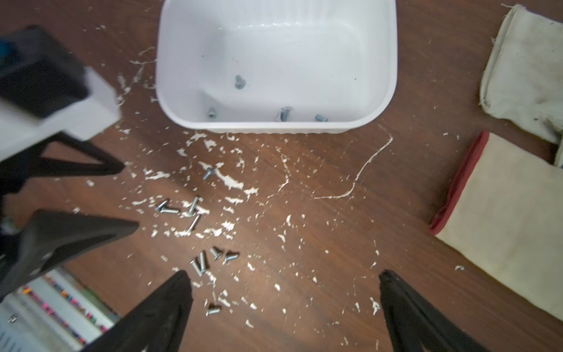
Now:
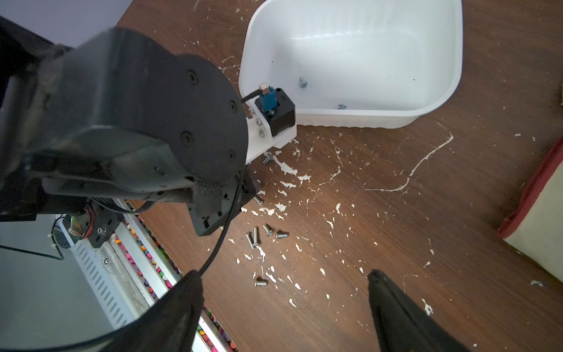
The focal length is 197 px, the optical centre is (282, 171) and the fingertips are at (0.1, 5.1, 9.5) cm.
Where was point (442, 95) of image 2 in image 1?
[381, 102]
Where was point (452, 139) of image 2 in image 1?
[391, 141]
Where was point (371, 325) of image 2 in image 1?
[328, 329]
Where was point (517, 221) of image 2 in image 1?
[445, 217]
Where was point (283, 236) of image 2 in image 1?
[233, 257]
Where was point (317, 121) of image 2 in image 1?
[258, 131]
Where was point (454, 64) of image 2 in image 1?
[391, 70]
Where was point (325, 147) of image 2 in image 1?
[270, 155]
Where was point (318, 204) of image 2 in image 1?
[267, 218]
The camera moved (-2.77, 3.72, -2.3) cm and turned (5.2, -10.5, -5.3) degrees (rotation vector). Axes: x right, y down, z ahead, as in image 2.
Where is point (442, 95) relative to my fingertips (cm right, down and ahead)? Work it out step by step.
Same point in image 1: (381, 102)
Lens distortion: small
With the camera's turn undone = (381, 102) rotated by (-5.2, 10.5, 5.3) degrees = (434, 126)
Disparity in y = 126 - 95 = 31 px
Pixels from centre = 126 - 171 = -45 px
Depth = (focal length * move down - pixels from centre * move ahead) / disparity = (197 * 3.72 - (-45) * (-2.3)) / 31 = (732.84 - 103.5) / 31 = 629.34 / 31 = 20.3 cm
Right of the camera ~ 16.5 cm
Down from the camera ~ -7.2 cm
Offset = (right, down, depth) - fingertips = (16.5, -7.2, 20.3) - (0.1, 5.1, 9.5) = (16.4, -12.3, 10.8) cm
Would closing now pinch that exact spot? no
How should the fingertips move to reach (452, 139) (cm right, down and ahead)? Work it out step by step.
Same point in image 1: (391, 141)
Lens distortion: small
With the camera's turn undone = (391, 141) rotated by (-5.2, 10.5, 5.3) degrees = (445, 170)
Disparity in y = 170 - 139 = 31 px
Pixels from centre = 170 - 171 = -1 px
Depth = (focal length * move down - pixels from centre * move ahead) / disparity = (197 * 3.72 - (-1) * (-2.3)) / 31 = (732.84 - 2.3) / 31 = 730.54 / 31 = 23.6 cm
Right of the camera ~ 20.3 cm
Down from the camera ~ -3.5 cm
Offset = (right, down, depth) - fingertips = (20.3, -3.5, 23.6) - (0.1, 5.1, 9.5) = (20.2, -8.6, 14.1) cm
Would closing now pinch that exact spot? no
